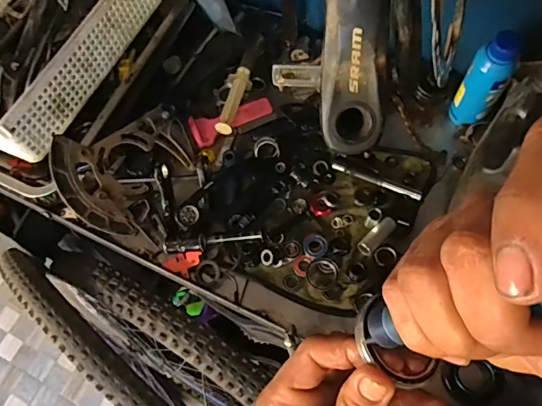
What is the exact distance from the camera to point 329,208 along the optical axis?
60.0cm

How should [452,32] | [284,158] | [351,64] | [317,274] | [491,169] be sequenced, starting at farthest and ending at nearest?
1. [284,158]
2. [317,274]
3. [491,169]
4. [351,64]
5. [452,32]

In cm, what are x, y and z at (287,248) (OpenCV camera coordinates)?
(2.1, 5.8, 57.6)

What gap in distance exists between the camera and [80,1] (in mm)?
608

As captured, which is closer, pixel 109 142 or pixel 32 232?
pixel 109 142

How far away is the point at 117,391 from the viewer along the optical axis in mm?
713

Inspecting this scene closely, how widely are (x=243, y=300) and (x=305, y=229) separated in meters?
0.12

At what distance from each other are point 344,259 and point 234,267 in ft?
0.46

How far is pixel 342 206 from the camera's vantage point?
0.60 metres

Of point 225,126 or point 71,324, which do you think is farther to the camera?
point 71,324

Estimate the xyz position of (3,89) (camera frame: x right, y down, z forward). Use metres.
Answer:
(-0.291, -0.123, 0.495)

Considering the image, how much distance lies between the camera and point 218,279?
0.57 m

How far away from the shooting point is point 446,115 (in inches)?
25.29

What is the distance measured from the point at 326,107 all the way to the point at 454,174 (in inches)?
13.69

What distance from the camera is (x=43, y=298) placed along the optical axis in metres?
0.76

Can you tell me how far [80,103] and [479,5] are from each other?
50.5 centimetres

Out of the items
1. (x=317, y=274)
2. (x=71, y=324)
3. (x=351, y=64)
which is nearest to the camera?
(x=351, y=64)

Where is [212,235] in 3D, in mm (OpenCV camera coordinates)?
(-75, 42, 581)

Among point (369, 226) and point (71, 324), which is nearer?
point (369, 226)

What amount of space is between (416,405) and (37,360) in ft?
4.72

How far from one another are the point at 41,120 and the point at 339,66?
39.1 centimetres

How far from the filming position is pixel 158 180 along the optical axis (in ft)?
1.96

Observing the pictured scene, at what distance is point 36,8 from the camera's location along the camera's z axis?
573 mm
